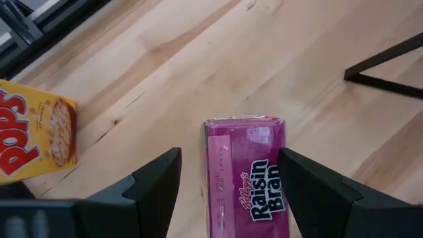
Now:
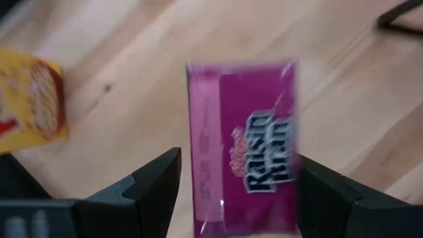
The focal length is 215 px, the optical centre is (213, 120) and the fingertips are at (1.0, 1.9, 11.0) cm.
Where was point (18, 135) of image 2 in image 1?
[37, 163]
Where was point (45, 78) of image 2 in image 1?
[63, 113]
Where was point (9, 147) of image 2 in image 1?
[27, 174]
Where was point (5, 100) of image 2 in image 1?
[31, 132]
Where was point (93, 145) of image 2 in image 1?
[98, 172]
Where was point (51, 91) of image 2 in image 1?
[67, 124]
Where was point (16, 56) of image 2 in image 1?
[43, 95]
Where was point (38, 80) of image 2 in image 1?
[58, 115]
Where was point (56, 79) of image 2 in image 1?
[71, 114]
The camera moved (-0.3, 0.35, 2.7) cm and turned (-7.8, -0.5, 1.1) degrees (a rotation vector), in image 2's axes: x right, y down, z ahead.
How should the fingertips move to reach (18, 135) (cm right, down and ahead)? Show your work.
In image 1: (37, 163)
Lens distortion: small
With the camera's turn undone = (37, 163) rotated by (7.8, 0.5, -1.1) degrees = (44, 136)
Disparity in x = 44 − 18 = 26 px
Pixels from centre = 44 − 213 = -169 px
Depth = (focal length × move right − pixels from centre × move ahead) / disparity = (215 × (-0.3) − (-169) × 2.7) / 26 = (-64.5 − (-456.3)) / 26 = 391.8 / 26 = 15.1 cm
Right of the camera ≈ -13.9 cm
Down from the camera ≈ 1.0 cm
From the fingertips = (right, down, depth) − fingertips = (-13.9, 1.0, 15.1) − (1.0, 1.9, 11.0) = (-14.9, -0.9, 4.1) cm
Is that point where the fingertips would close? no
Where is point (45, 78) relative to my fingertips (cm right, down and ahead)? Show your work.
In image 1: (63, 113)
Lens distortion: small
With the camera's turn undone = (63, 113) rotated by (7.8, 0.5, -1.1) degrees = (63, 86)
Disparity in x = 63 − 45 = 18 px
Pixels from centre = 63 − 213 = -150 px
Depth = (focal length × move right − pixels from centre × move ahead) / disparity = (215 × (-0.3) − (-150) × 2.7) / 18 = (-64.5 − (-405)) / 18 = 340.5 / 18 = 18.9 cm
Right of the camera ≈ -15.0 cm
Down from the camera ≈ -3.8 cm
From the fingertips = (right, down, depth) − fingertips = (-15.0, -3.8, 18.9) − (1.0, 1.9, 11.0) = (-16.0, -5.7, 7.9) cm
Is that point where the fingertips would close? no
